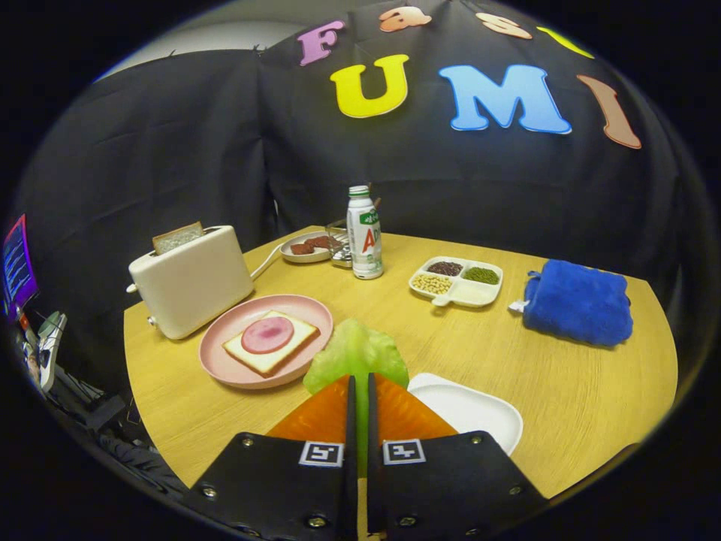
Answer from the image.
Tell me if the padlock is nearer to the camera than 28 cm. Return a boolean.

I can't spot any padlock.

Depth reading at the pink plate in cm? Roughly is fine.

~38 cm

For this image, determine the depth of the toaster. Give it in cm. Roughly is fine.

~34 cm

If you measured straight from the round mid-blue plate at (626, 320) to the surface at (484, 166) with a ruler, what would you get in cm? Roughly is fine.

The camera can't see the round mid-blue plate from here.

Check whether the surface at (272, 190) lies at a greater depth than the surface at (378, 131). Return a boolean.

True

